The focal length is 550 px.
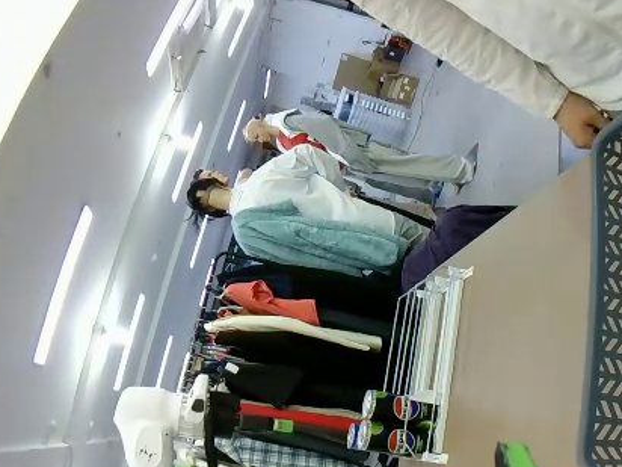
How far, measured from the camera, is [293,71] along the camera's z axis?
591.5 centimetres

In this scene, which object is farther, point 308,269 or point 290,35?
point 290,35

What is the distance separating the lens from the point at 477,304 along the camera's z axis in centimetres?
93.8

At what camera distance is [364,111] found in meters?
5.221

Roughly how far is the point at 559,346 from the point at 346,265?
1.638 meters

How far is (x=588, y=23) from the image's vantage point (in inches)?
21.26

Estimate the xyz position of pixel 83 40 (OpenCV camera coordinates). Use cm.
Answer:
(-140.1, -119.0, 302.0)

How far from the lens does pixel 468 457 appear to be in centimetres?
80.6

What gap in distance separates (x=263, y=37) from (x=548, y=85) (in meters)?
5.549

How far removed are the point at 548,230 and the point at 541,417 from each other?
274 millimetres

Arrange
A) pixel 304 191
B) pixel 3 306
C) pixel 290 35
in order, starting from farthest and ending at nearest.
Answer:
1. pixel 290 35
2. pixel 3 306
3. pixel 304 191

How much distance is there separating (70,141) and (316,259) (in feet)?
6.260

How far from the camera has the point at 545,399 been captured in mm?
636

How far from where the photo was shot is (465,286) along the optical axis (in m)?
1.023

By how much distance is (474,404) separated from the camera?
842 mm

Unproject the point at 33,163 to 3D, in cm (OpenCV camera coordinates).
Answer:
(-159.0, -41.7, 285.2)

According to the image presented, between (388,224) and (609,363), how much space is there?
1.870 m

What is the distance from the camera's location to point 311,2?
558.4 cm

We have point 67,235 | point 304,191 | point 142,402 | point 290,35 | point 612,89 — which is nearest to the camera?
point 612,89

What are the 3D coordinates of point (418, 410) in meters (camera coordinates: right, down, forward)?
(0.203, 0.335, 0.986)

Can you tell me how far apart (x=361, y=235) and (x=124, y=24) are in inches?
94.89

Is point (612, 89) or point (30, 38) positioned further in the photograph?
point (30, 38)
